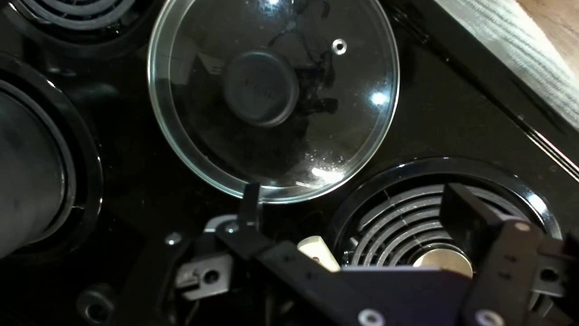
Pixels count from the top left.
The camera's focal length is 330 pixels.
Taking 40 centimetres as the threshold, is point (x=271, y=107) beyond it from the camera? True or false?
false
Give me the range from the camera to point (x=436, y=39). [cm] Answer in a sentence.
The camera sees point (x=436, y=39) at a depth of 27.3 centimetres.
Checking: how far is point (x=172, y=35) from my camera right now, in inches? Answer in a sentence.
The range from the camera to point (x=172, y=35) is 11.1 inches.
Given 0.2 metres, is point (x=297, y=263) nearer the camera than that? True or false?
true
